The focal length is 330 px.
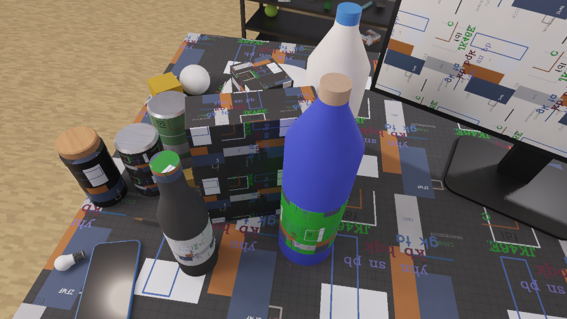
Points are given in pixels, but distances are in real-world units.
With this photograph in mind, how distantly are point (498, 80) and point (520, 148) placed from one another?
14.5 cm

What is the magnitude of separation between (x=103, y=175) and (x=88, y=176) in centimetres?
2.0

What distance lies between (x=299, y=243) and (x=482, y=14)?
0.42m

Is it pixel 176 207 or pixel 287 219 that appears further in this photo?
pixel 287 219

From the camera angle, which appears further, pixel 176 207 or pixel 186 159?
pixel 186 159

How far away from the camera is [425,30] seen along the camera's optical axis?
53.2 cm

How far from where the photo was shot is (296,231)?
44.5 centimetres

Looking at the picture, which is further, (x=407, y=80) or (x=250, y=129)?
(x=407, y=80)

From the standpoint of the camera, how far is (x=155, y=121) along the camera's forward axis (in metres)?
0.57

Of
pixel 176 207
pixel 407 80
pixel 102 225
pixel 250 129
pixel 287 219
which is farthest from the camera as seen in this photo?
pixel 407 80

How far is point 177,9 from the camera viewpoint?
2568 millimetres

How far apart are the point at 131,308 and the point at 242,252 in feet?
0.56

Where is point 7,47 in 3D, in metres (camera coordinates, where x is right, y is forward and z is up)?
(-1.769, 2.146, 0.717)

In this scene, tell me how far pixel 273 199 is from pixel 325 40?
252 millimetres

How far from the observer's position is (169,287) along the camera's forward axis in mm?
486

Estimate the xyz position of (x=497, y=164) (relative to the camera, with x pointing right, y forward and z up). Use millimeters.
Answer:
(418, 655, -11)

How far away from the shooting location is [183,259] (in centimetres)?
45.2

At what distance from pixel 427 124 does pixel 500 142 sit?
15.1 centimetres

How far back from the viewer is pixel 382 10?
1454mm

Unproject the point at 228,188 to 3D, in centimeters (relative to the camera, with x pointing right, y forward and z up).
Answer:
(-8.0, 49.0, -4.2)

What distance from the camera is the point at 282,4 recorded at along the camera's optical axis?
4.768 ft

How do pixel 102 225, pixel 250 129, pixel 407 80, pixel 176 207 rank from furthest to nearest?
pixel 407 80, pixel 102 225, pixel 250 129, pixel 176 207

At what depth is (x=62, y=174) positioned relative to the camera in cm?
151.9
